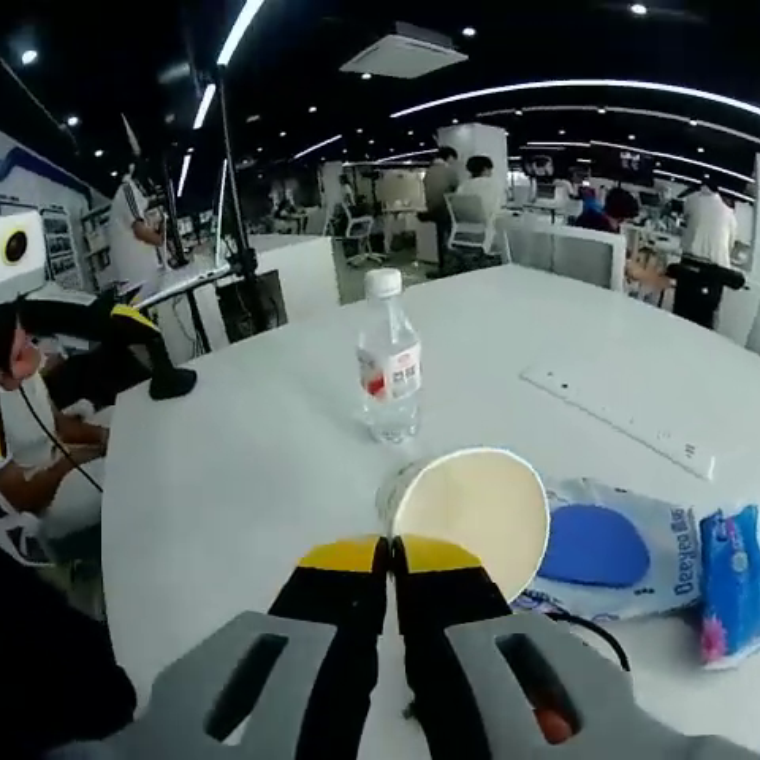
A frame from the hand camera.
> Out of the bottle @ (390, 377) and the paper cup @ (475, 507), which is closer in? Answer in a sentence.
Between the bottle @ (390, 377) and the paper cup @ (475, 507), the one closer to the camera is the paper cup.
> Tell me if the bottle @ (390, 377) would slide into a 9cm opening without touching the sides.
yes
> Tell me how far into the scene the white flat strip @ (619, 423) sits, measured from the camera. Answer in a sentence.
Seen from the camera, the white flat strip @ (619, 423) lies at a depth of 350mm.
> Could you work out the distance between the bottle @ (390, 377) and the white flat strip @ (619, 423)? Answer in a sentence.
From the bottle @ (390, 377) to the white flat strip @ (619, 423) it is 303mm.
